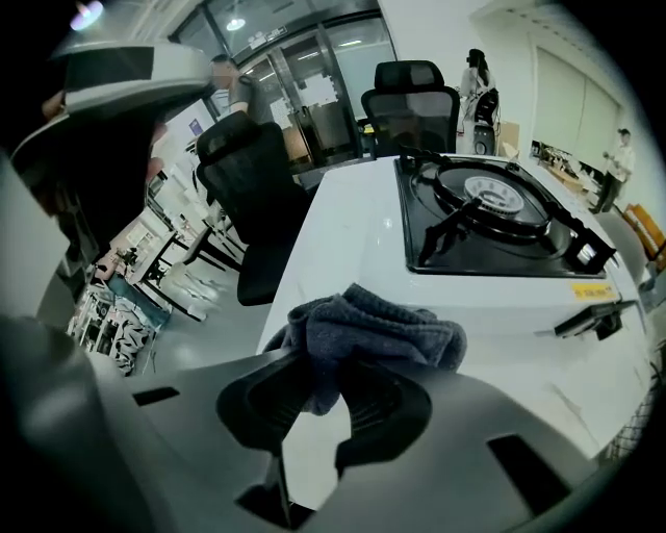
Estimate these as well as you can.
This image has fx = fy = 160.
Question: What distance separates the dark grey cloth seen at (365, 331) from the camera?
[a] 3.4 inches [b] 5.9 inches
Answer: a

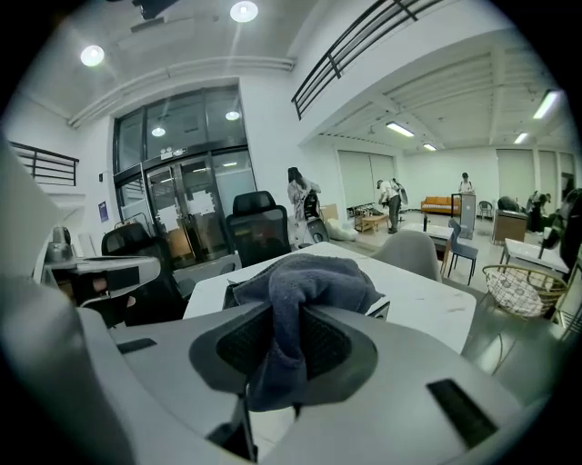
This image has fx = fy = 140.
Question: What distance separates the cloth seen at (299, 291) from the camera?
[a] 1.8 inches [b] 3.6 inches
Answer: b

